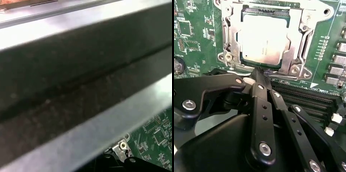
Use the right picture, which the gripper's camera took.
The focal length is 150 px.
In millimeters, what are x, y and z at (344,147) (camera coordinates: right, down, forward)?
(89, 66, 163)

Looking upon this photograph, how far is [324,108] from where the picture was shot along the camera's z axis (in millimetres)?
160

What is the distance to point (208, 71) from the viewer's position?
18.2 centimetres

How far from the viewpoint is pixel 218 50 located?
0.163 m

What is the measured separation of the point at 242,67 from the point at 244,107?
0.061m

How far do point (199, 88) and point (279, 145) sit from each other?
0.055 meters

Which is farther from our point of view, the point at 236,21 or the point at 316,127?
the point at 236,21

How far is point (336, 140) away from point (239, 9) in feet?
0.553

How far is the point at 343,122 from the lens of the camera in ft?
0.522

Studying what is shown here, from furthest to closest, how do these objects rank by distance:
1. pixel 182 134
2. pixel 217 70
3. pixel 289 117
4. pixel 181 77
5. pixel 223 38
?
pixel 181 77
pixel 217 70
pixel 223 38
pixel 289 117
pixel 182 134

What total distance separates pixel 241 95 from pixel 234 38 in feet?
0.207

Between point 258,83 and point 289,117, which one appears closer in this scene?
point 289,117

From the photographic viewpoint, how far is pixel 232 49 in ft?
0.485

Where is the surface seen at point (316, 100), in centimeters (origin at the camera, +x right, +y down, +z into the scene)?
(5.9, 1.6, 16.0)

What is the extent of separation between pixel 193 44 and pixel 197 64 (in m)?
0.027

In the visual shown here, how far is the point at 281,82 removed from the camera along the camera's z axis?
16.2cm

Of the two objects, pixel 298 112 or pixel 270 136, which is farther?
pixel 298 112

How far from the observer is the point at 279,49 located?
0.136 meters

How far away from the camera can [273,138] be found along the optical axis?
0.231 feet

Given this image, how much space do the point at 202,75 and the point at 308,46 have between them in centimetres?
13.3

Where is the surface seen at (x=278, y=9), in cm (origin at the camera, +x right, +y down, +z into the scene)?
(1.5, -6.3, 12.2)

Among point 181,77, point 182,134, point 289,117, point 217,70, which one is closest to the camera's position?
point 182,134

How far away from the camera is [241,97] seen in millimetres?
110
